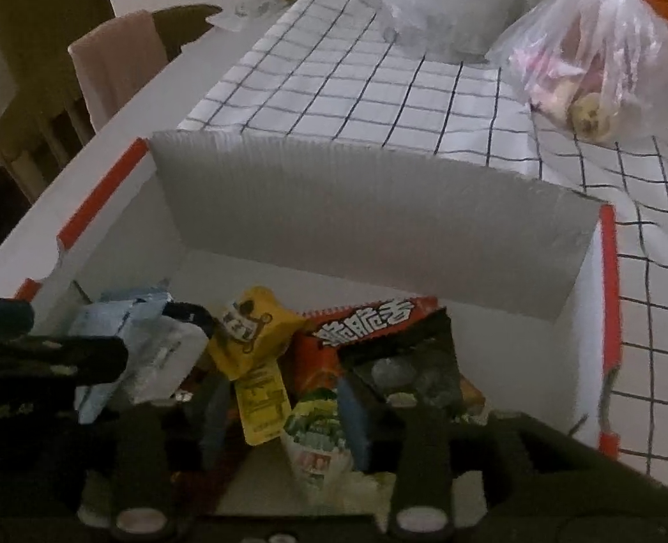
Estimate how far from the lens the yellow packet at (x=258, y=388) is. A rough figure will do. 24 cm.
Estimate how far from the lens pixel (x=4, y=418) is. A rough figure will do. 9 cm.
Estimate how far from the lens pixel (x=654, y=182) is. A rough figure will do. 38 cm.
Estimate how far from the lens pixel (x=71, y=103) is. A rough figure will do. 67 cm.
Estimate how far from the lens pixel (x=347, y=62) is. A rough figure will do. 54 cm.
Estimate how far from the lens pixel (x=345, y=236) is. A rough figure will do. 30 cm.
